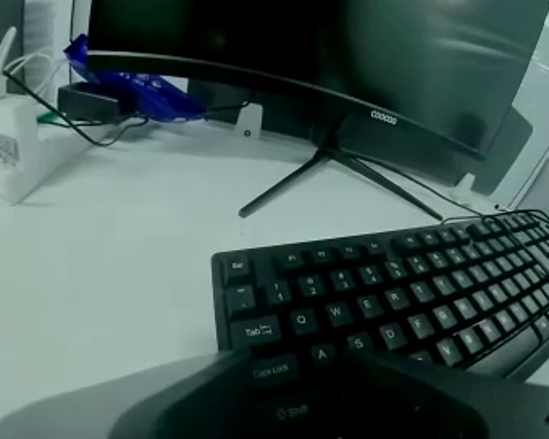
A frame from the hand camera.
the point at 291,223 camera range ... 0.246 m
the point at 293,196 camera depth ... 0.288 m
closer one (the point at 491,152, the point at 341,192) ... the point at 341,192
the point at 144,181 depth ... 0.243 m
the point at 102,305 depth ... 0.135 m
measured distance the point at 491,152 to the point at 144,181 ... 0.718 m
